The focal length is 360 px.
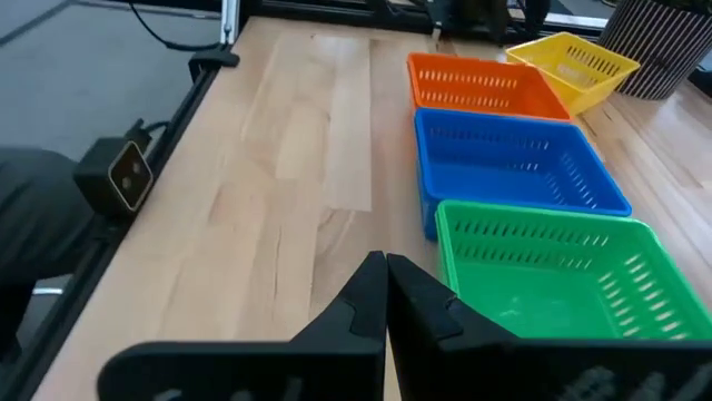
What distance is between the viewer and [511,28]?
613mm

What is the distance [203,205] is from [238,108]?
0.150 meters

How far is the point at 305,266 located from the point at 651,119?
0.515 m

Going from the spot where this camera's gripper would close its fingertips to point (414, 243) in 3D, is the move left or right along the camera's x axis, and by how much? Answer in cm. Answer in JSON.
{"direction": "right", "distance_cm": 4.0}

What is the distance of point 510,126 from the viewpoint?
1.081 feet

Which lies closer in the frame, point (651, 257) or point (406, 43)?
point (651, 257)

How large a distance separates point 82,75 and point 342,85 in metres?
2.102

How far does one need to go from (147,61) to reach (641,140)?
2.359m

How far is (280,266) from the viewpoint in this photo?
0.274m

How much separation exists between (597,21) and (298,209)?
2.345 ft

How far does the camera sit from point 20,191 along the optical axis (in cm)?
48.5

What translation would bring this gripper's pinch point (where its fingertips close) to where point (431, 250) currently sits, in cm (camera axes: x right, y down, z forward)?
(5.3, 2.0, 19.1)

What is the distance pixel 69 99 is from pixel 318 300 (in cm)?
211.5

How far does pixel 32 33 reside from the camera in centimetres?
216.0

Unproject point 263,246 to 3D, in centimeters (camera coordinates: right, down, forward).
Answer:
(-7.2, 3.4, 28.5)

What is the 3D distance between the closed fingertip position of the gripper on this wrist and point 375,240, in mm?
193

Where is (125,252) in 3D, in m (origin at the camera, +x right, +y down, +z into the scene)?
(-0.173, 0.036, 0.270)

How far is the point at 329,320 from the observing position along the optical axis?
0.213 ft

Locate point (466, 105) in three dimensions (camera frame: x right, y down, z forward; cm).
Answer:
(13.4, -11.7, 43.0)

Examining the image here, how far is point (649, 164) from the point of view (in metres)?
0.416

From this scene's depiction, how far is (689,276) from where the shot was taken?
308 millimetres

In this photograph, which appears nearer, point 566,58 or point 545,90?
point 545,90

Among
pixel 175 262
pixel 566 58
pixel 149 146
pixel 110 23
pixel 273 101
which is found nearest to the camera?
pixel 175 262

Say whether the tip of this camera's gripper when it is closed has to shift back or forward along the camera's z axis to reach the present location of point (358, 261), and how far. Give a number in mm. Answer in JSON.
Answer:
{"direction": "forward", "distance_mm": 176}

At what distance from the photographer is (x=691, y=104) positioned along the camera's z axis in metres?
0.527

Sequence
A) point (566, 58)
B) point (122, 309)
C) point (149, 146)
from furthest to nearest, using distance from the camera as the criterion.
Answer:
1. point (566, 58)
2. point (149, 146)
3. point (122, 309)
